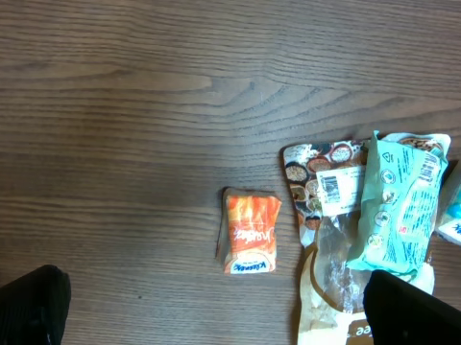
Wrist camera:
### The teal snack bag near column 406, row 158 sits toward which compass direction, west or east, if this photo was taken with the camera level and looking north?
East.

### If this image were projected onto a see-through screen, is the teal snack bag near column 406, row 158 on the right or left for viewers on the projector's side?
Right.

